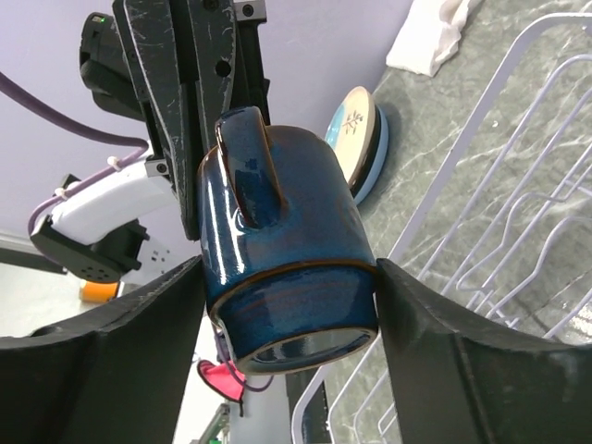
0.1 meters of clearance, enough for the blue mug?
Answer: yes
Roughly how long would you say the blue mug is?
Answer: 0.091 meters, roughly.
